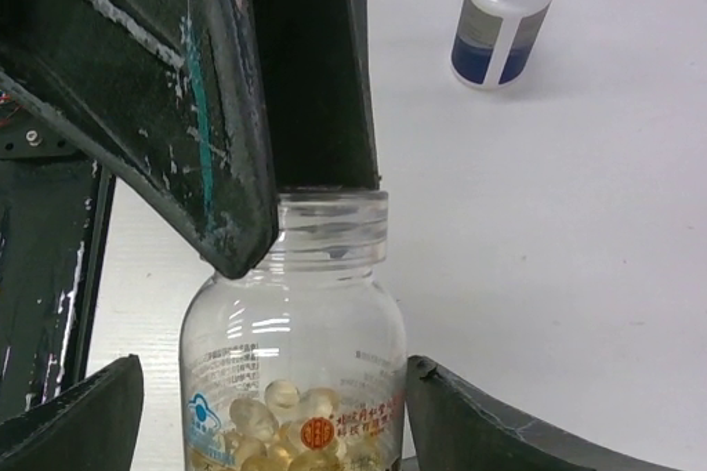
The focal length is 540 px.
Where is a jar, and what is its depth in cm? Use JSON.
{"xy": [294, 348], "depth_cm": 10.1}
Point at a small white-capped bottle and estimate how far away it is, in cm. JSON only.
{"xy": [506, 3], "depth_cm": 30.9}
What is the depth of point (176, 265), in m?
0.350
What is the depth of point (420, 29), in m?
0.395
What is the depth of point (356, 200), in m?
0.102
